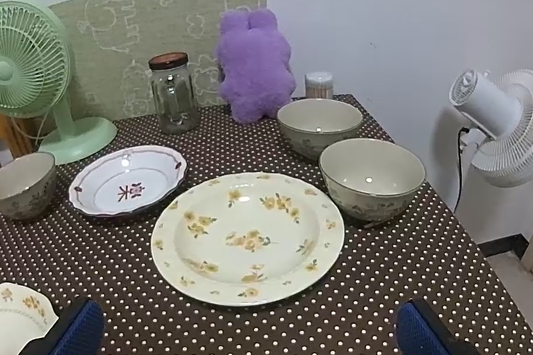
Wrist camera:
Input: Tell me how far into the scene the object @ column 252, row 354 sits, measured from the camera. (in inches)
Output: Roughly 11.3 inches.
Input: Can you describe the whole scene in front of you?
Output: I'm looking at a table covered with a dark brown cloth with pale dots, set with patterned plates and bowls. A purple plush toy, a glass jar and a green fan stand towards the back, and a white fan is off to the right by a pale wall. Parts of my gripper show at the bottom edge.
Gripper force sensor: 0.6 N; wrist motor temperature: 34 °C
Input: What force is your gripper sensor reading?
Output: My gripper force sensor reads 0.6 N.
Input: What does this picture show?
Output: It shows a table with a dotted cloth, holding several plates and bowls, a glass jar, a plush toy and a fan.
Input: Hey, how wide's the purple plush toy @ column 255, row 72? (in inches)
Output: 5.1 inches
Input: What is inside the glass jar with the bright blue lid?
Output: The glass jar's lid is brown, not bright blue.
